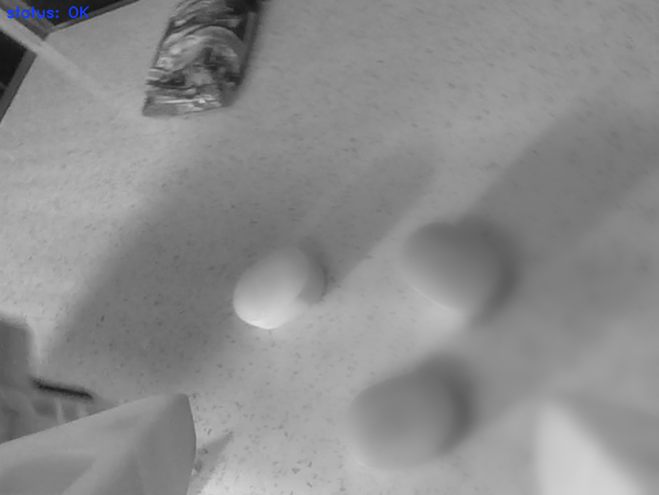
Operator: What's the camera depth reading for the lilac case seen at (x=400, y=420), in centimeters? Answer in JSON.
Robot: {"answer_cm": 25.8}
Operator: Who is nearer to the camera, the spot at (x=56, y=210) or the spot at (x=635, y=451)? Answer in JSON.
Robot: {"answer": "spot at (x=635, y=451)"}
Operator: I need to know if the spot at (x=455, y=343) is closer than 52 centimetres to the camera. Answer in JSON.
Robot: {"answer": true}
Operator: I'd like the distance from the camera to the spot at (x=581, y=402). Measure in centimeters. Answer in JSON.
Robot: {"answer_cm": 8.3}
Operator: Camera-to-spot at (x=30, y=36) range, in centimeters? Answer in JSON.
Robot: {"answer_cm": 82.5}
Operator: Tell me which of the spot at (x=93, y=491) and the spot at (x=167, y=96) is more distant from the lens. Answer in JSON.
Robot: {"answer": "spot at (x=167, y=96)"}
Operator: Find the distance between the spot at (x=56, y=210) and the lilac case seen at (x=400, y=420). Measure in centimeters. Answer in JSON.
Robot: {"answer_cm": 46.3}
